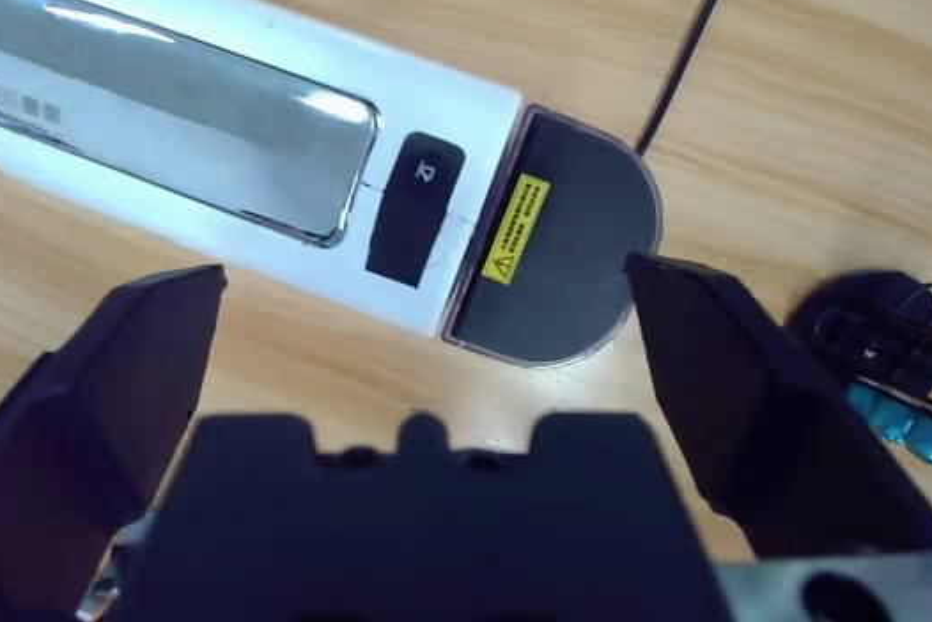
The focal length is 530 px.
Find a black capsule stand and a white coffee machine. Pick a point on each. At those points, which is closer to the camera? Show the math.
Black capsule stand: pixel (893, 358), depth ~ 32.9 cm
White coffee machine: pixel (204, 130), depth ~ 17.3 cm
Comparison: 17.3 < 32.9
Closer to the camera: white coffee machine
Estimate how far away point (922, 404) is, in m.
0.284
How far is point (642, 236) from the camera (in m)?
0.212
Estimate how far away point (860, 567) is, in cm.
4.7
